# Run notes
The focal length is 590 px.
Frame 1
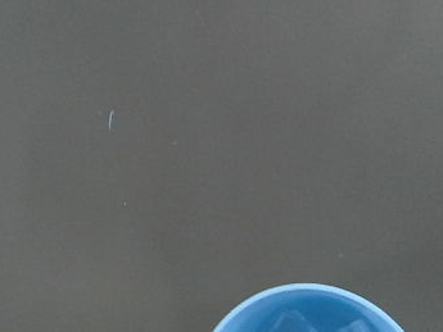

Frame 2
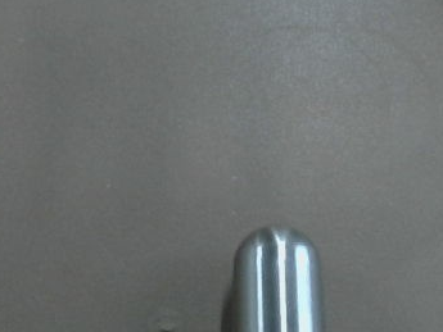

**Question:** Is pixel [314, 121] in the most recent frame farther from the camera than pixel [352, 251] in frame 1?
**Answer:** No.

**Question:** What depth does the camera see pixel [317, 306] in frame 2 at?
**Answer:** 15.1cm.

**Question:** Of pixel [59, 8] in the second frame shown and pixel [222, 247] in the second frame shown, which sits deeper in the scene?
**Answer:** Pixel [59, 8] in the second frame shown.

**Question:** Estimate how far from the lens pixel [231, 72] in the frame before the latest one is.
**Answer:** 29.2cm.

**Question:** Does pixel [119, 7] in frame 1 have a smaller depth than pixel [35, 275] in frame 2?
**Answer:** No.

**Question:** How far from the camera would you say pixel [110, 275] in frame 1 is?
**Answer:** 29.1cm.

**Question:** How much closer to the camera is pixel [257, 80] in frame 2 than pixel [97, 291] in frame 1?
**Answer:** 8.4cm.

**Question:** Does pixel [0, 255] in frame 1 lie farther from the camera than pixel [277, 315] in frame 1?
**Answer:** Yes.

